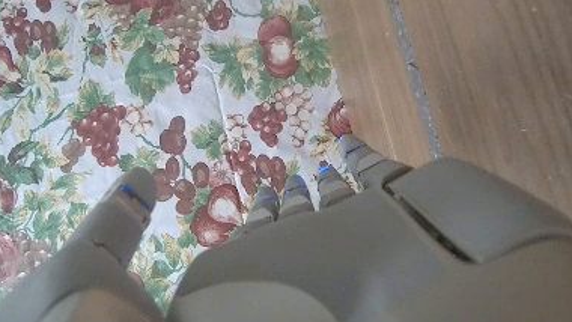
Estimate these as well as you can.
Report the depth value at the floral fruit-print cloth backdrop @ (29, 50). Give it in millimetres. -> 516 mm
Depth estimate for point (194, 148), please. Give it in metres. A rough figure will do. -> 0.51 m
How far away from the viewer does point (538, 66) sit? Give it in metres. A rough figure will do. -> 0.14 m
